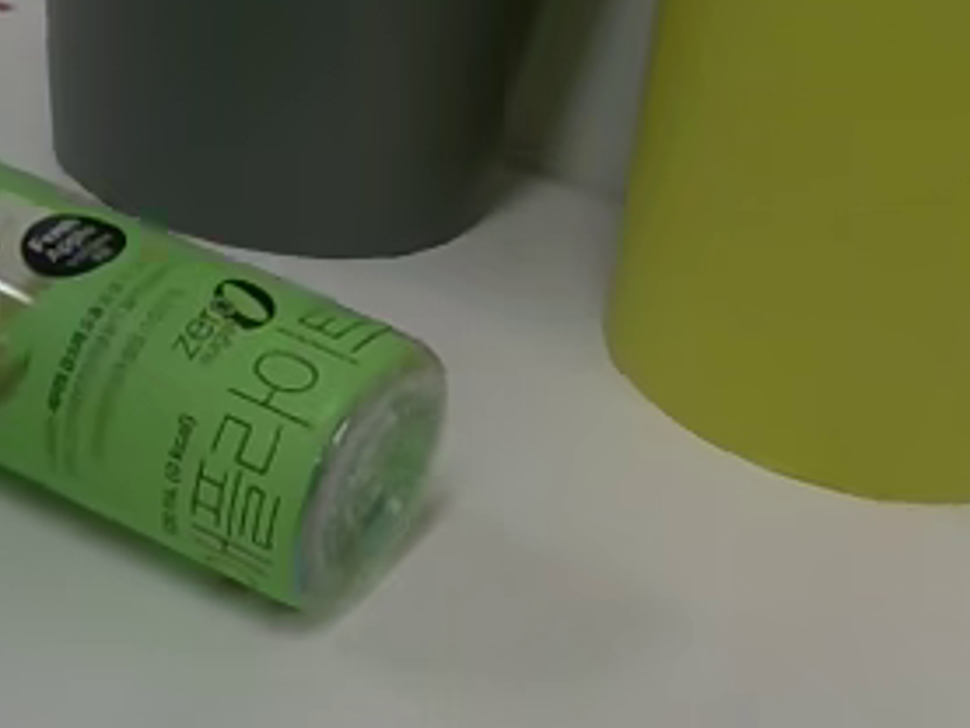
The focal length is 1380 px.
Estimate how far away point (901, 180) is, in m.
0.369
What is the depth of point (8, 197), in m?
0.303
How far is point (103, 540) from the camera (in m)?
0.309
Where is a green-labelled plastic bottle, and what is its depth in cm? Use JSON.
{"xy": [225, 418], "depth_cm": 27.4}
